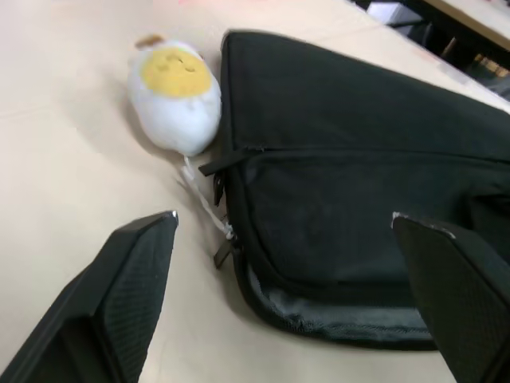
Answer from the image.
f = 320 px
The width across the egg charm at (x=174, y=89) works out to 62 mm.
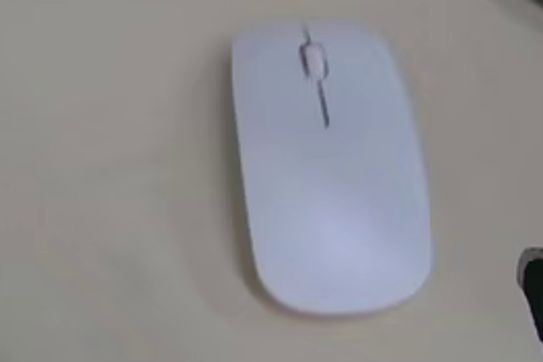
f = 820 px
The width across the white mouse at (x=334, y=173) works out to 55 mm.
